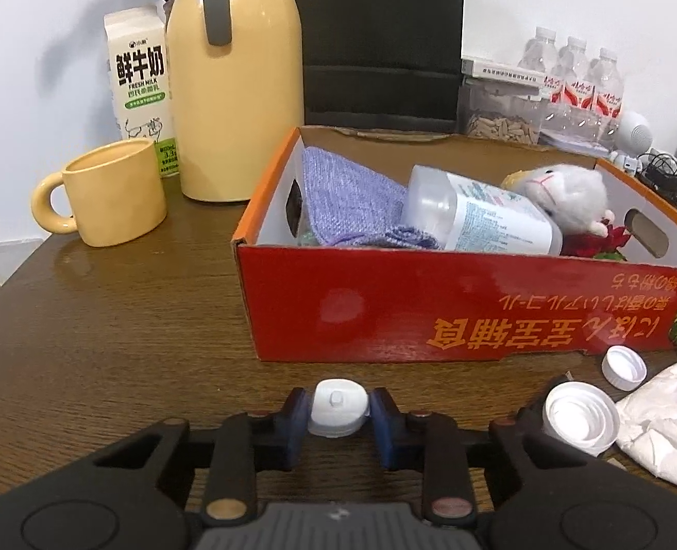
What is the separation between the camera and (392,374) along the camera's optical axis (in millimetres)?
187

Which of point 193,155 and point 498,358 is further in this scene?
point 193,155

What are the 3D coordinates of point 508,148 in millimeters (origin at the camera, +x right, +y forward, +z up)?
(167, 340, 128)

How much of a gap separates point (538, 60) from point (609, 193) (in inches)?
11.38

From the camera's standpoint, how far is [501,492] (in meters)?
0.073

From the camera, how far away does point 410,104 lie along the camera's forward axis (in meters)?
0.442

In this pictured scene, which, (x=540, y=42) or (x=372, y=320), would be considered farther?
(x=540, y=42)

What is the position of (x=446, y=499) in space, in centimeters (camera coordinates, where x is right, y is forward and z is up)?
(2.0, 6.0, -4.1)

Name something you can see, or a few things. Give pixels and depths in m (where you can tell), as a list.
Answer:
- clear bottle (487, 215)
- white flip-top cap (337, 406): 0.140 m
- red cardboard box (445, 313): 0.169 m
- white plush toy (570, 193): 0.206 m
- yellow mug (111, 195): 0.281 m
- purple cloth (348, 199): 0.223 m

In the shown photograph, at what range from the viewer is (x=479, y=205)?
0.589ft

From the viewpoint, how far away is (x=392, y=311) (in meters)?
0.169

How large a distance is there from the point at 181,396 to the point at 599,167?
0.432 m

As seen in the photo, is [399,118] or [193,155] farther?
[399,118]

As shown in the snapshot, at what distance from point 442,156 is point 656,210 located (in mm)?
213

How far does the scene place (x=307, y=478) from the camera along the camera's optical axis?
140mm

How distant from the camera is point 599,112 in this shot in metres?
0.473

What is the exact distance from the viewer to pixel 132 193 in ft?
0.966

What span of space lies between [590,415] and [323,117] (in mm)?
433
